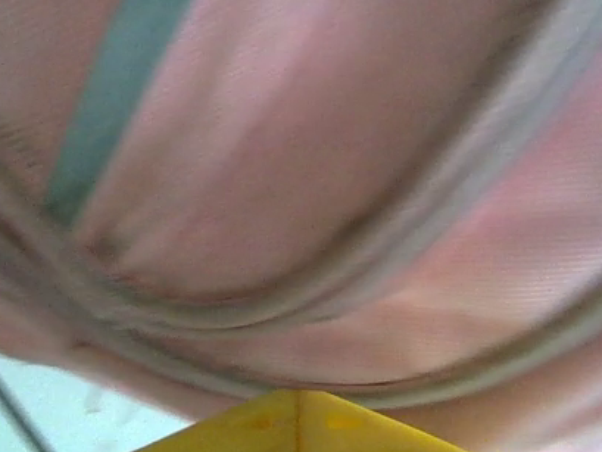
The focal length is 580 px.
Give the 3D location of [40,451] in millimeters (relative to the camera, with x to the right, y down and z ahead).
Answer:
(-93, 80, 205)

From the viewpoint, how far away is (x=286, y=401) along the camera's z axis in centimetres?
8.6

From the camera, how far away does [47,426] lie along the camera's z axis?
0.206 m

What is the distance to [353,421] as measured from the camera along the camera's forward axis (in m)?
0.081

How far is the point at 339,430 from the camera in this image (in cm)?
7.8

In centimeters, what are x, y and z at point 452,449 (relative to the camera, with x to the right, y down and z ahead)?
(1.9, 2.8, 7.3)

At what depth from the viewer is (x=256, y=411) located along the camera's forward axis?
0.084 m

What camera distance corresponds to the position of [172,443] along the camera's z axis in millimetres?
73

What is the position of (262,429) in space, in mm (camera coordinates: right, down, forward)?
(-5, 27, 78)

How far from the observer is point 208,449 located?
0.072 metres

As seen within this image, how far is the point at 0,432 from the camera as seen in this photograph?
202 mm

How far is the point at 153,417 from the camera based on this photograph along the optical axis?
0.215 metres
